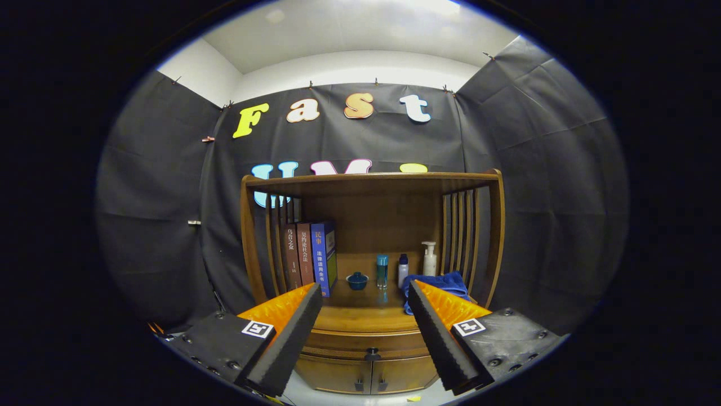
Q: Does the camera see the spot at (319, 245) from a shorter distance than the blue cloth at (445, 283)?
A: no
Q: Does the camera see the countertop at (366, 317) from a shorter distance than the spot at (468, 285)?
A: yes
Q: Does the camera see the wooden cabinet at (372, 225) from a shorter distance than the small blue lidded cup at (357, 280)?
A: no
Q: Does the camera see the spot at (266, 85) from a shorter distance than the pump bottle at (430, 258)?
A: no
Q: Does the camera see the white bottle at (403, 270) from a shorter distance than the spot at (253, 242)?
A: no
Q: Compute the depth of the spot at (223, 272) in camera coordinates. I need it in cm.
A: It's 102.1 centimeters away.
